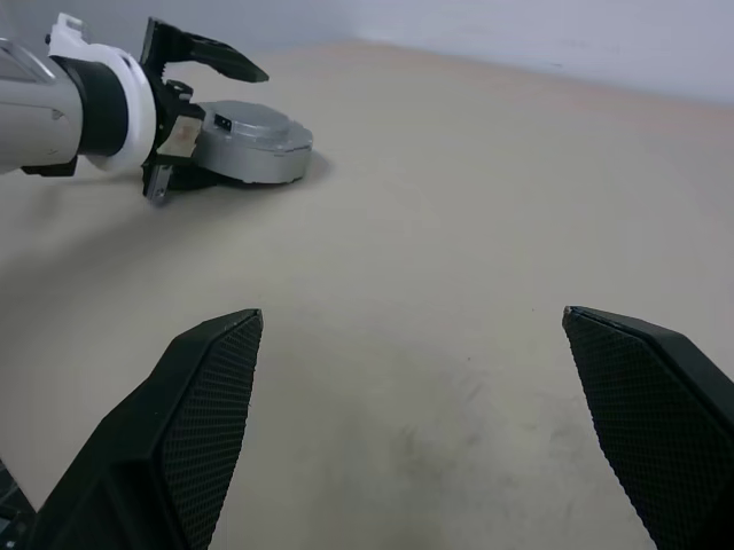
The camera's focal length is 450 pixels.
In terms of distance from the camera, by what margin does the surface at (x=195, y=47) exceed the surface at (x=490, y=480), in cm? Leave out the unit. 11.9
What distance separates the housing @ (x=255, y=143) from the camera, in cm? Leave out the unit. 28.9
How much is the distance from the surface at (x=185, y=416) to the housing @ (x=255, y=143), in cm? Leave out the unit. 25.1
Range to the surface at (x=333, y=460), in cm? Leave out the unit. 15.7
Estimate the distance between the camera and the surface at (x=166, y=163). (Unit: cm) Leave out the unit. 26.8
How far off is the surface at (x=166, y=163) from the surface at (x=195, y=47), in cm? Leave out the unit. 7.2
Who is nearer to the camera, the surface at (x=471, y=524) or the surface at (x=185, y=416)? surface at (x=185, y=416)
